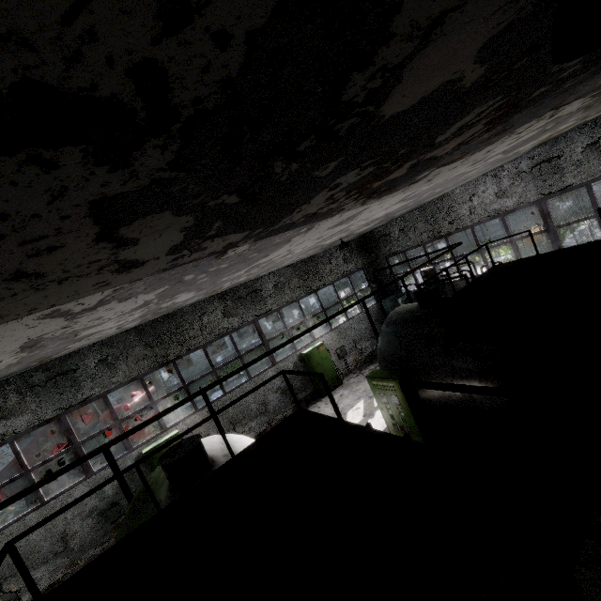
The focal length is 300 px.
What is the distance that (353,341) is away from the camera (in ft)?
57.1

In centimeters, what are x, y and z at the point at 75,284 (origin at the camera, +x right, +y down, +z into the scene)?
(-231, -17, 309)

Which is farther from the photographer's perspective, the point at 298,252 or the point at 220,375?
the point at 220,375

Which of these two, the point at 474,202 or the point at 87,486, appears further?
the point at 474,202

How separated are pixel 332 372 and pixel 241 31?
1557 cm

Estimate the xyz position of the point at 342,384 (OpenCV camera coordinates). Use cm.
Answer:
(220, 443, 1585)

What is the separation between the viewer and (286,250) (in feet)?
28.2

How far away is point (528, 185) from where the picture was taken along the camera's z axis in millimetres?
11695

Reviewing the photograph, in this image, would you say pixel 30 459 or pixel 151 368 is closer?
pixel 151 368

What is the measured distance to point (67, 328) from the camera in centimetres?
548

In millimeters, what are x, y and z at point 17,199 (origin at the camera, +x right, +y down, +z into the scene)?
(-1329, -474, 1410)

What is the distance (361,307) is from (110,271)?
16.0m

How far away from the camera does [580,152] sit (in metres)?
10.3

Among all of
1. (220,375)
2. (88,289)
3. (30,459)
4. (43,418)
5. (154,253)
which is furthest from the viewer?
(220,375)

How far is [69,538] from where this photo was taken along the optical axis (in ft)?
32.8

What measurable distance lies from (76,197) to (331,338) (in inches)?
613

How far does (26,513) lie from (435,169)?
15210mm

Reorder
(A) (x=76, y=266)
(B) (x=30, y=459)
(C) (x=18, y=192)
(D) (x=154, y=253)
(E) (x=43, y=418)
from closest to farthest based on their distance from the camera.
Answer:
(C) (x=18, y=192)
(A) (x=76, y=266)
(D) (x=154, y=253)
(E) (x=43, y=418)
(B) (x=30, y=459)

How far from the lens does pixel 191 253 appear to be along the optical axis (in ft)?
12.9

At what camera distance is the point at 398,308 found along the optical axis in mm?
10203

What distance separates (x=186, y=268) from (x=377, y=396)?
694 centimetres

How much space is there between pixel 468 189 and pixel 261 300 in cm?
1071

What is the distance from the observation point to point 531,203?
11.9 m
